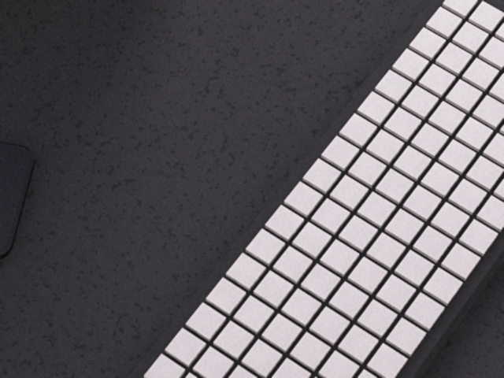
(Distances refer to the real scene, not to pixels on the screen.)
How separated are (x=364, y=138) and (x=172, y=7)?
158mm

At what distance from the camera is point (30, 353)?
909 millimetres

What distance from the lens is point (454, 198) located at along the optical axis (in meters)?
0.940

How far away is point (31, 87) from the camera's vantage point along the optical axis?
0.994 metres

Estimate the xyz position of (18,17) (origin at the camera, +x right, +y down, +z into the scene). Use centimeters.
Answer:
(-14.6, -10.7, 101.9)

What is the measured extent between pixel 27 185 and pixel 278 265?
15.7 cm

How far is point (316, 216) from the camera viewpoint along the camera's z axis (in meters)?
0.934

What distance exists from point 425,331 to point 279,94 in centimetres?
18.3

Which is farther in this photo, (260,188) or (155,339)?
(260,188)

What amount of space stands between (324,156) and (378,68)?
0.237ft

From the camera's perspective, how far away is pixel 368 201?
36.96 inches

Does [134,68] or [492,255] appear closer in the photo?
[492,255]

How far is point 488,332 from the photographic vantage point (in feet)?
3.012

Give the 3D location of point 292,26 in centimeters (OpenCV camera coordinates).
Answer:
(2.5, -10.1, 101.8)

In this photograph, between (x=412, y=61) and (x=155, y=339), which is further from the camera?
(x=412, y=61)

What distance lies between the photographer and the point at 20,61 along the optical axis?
1.003 m

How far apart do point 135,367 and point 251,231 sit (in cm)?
10.5

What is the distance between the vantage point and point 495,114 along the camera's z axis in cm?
96.8

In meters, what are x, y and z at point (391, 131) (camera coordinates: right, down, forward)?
(0.083, -0.034, 0.963)

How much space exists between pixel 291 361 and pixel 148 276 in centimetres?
10.2

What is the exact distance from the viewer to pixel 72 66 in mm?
1002
